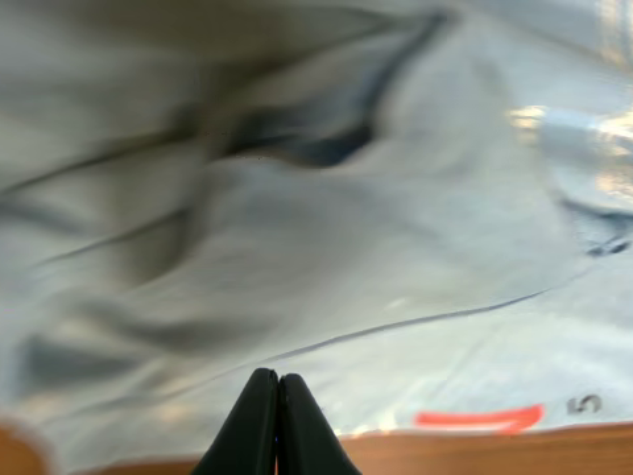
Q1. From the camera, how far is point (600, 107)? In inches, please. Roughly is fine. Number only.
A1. 5

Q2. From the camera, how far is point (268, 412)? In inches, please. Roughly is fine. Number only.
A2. 3

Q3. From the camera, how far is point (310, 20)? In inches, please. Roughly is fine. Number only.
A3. 4

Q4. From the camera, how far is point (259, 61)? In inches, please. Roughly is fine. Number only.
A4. 4

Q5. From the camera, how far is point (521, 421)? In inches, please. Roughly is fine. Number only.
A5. 9

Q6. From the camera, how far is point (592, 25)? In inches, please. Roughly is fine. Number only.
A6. 4

